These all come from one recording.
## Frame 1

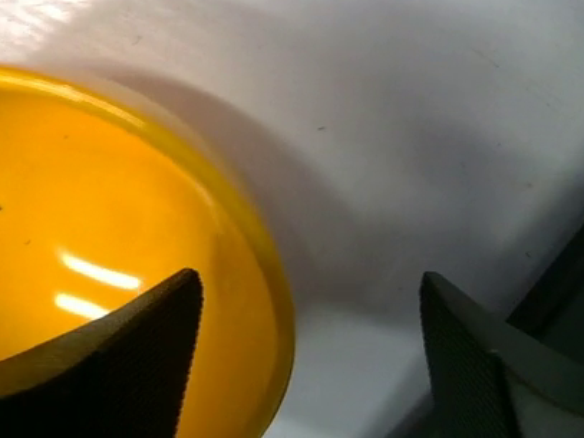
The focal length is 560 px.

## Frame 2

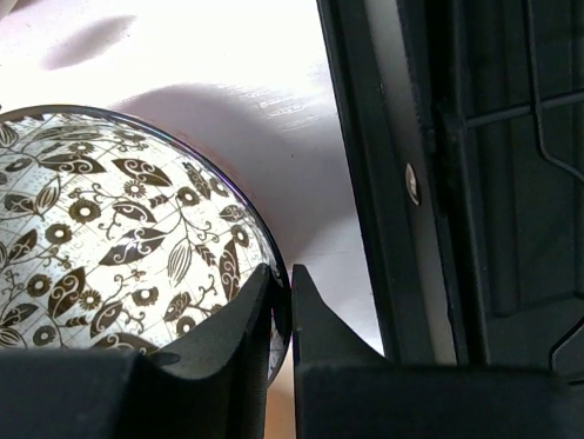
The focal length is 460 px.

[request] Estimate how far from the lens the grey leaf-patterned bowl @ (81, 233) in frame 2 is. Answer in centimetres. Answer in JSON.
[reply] {"answer_cm": 17.2}
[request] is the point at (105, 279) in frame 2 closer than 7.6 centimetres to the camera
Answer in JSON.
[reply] {"answer": false}
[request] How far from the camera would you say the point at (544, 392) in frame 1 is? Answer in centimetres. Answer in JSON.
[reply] {"answer_cm": 6.9}
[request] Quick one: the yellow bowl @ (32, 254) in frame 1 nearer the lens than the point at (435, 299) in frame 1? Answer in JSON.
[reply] {"answer": false}
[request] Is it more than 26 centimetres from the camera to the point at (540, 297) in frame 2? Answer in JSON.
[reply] {"answer": false}
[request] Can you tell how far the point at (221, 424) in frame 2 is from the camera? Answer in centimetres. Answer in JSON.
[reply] {"answer_cm": 6.3}
